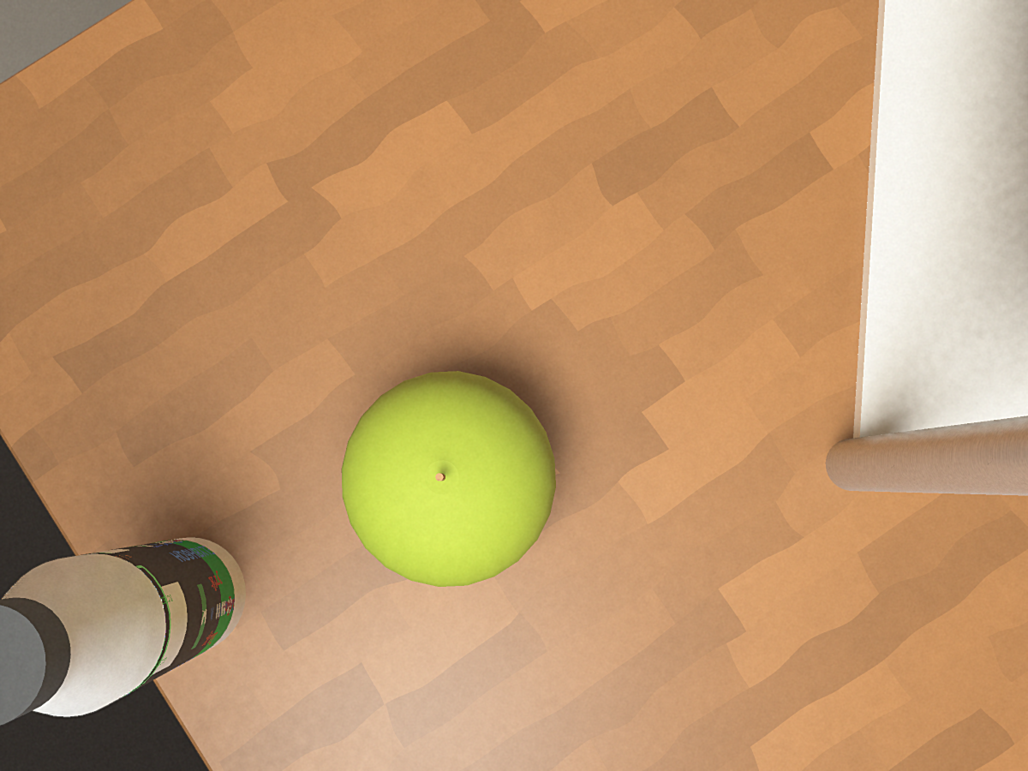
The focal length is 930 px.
> depth from camera for the bottle seen at (112, 623)
26.0 cm
> depth from camera for pixel (923, 425)
37.0 cm
> depth from camera for pixel (874, 460)
32.5 cm
> depth from camera for pixel (32, 244)
38.6 cm
> depth from camera for pixel (929, 38)
38.7 cm
> depth from camera for pixel (854, 3)
39.7 cm
> How far does the camera sit from pixel (1027, 340)?
37.4 cm
> Distance of pixel (450, 732) from the lens?
36.6 cm
